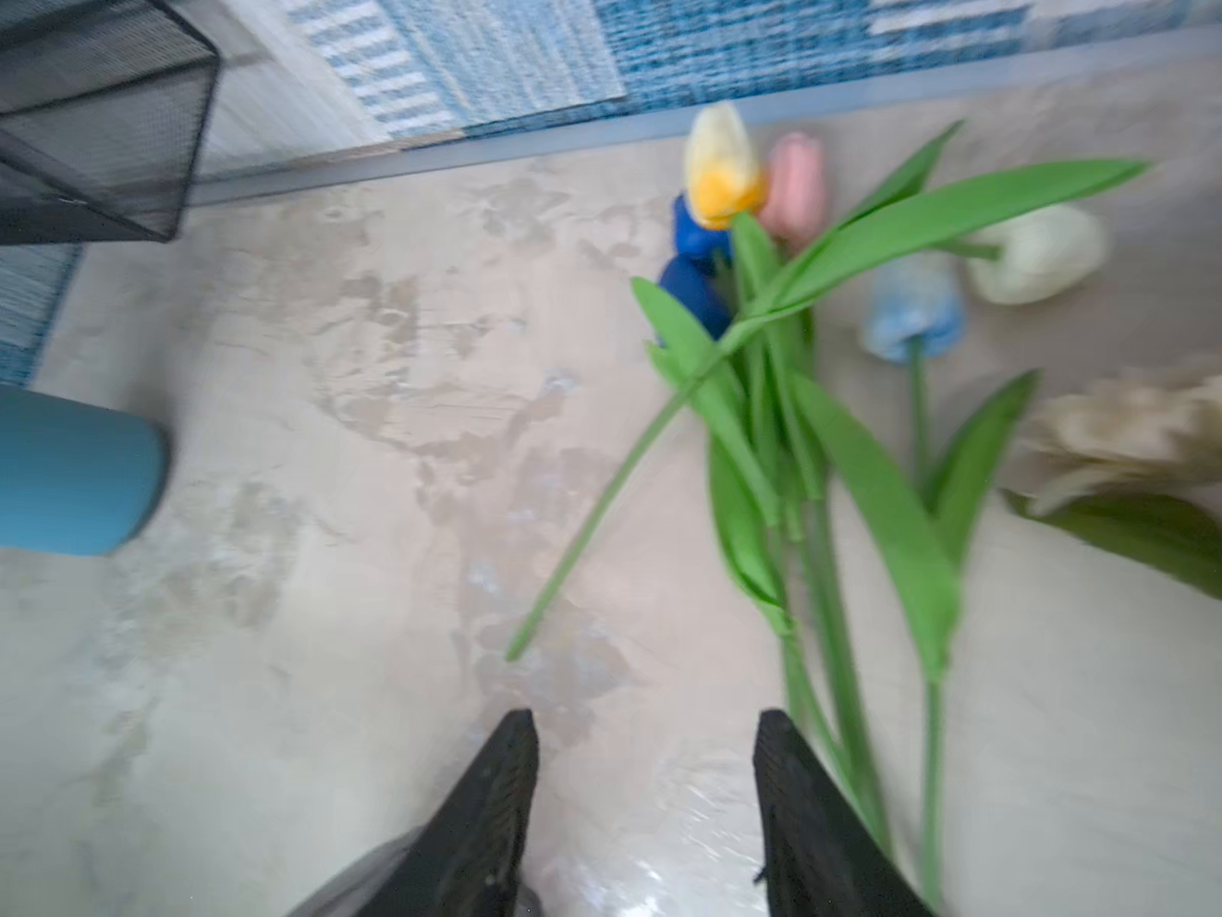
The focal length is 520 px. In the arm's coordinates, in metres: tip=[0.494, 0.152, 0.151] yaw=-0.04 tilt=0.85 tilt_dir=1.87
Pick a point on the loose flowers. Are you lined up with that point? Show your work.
Loose flowers: pixel (761, 380)
Spot straight below the gripper: (751, 683)
Error right in the picture ≈ 0.017 m
Error up in the picture ≈ 0.108 m
Picture right, in the arm's axes = (cos(yaw), sin(yaw)) = (cos(-0.04), sin(-0.04)) = (0.999, -0.040)
Picture up, in the arm's axes = (-sin(yaw), cos(yaw)) = (0.040, 0.999)
Move = error right · picture right + error up · picture up = 0.017 · (0.999, -0.040) + 0.108 · (0.040, 0.999) = (0.021, 0.107) m
Target = tip + move = (0.494, 0.152) + (0.021, 0.107) = (0.515, 0.259) m
Length of the move = √(0.021² + 0.107²) = 0.109 m
Lined up (within 0.02 m)? 0.109 ≥ 0.02, so no
